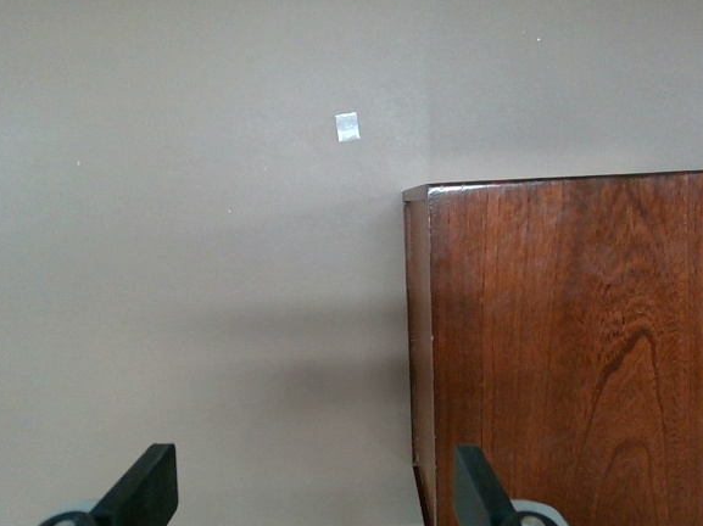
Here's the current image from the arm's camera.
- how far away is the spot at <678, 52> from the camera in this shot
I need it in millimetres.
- 525 mm.
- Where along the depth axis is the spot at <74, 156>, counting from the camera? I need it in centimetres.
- 54.3 cm.
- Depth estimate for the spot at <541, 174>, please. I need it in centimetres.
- 54.2 cm.
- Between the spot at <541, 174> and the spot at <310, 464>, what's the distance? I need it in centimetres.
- 44.6 cm.
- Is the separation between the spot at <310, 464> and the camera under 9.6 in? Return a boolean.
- False
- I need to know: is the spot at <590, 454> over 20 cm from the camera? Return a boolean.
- True
